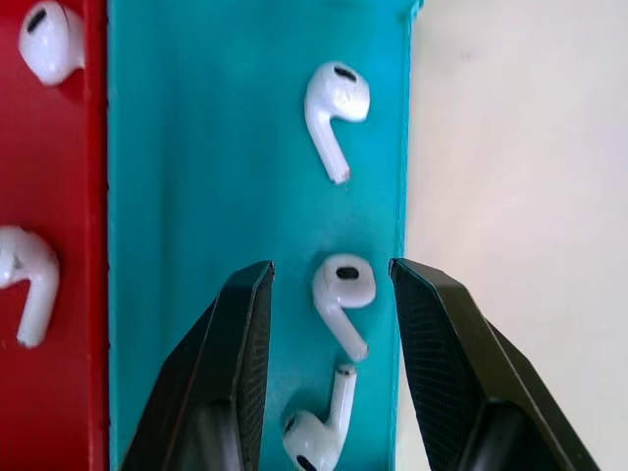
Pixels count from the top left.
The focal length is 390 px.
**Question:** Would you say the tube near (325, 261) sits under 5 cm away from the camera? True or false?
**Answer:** No tube in view.

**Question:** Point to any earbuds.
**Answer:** (343, 291)

